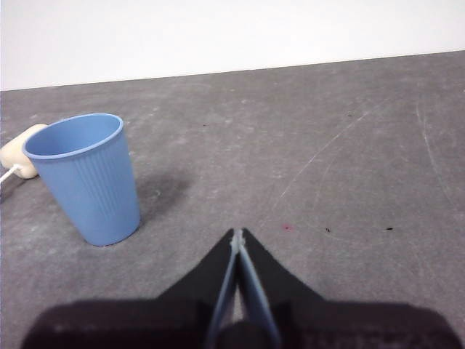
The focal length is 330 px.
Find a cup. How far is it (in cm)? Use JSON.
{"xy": [78, 154], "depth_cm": 23.9}
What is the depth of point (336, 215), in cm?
30.7
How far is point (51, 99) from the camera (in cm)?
72.0
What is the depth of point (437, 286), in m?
0.234
